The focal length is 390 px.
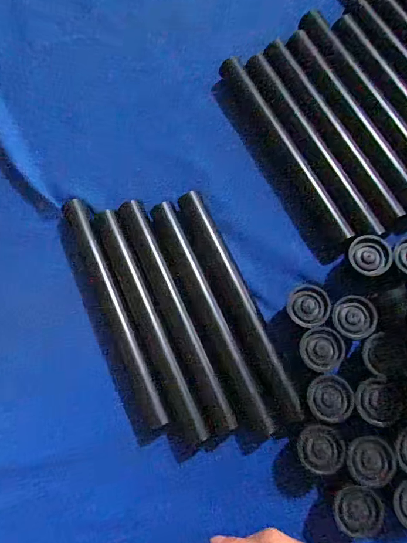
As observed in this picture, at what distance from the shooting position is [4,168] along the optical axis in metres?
0.407

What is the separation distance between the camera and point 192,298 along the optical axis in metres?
0.345

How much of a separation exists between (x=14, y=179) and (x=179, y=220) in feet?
0.608

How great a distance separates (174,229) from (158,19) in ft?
0.859

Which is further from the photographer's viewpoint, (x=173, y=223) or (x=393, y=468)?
(x=173, y=223)

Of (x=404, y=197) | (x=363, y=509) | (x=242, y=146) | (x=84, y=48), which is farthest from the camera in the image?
(x=84, y=48)

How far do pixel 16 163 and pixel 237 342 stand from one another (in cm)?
29.7

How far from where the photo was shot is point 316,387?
307 mm

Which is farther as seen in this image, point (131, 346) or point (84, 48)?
point (84, 48)

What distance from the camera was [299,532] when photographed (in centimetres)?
29.9

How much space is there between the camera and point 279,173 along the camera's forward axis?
378 mm

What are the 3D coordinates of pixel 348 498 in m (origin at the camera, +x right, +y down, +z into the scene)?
(0.108, 0.169, 0.288)

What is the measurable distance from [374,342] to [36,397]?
316 millimetres

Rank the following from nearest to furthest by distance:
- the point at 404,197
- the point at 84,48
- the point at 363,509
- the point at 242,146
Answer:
1. the point at 363,509
2. the point at 404,197
3. the point at 242,146
4. the point at 84,48

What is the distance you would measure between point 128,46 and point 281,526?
50.1 cm

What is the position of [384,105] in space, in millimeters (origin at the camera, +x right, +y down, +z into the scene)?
(175, -161, 374)

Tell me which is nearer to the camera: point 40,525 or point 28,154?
point 40,525

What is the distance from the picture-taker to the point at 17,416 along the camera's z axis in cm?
37.7

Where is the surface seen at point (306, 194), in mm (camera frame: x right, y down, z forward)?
(97, -73, 364)

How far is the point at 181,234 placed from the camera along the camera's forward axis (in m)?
0.358

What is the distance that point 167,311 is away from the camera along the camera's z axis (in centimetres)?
34.5

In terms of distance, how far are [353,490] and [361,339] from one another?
0.368 ft

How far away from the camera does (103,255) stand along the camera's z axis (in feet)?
1.170
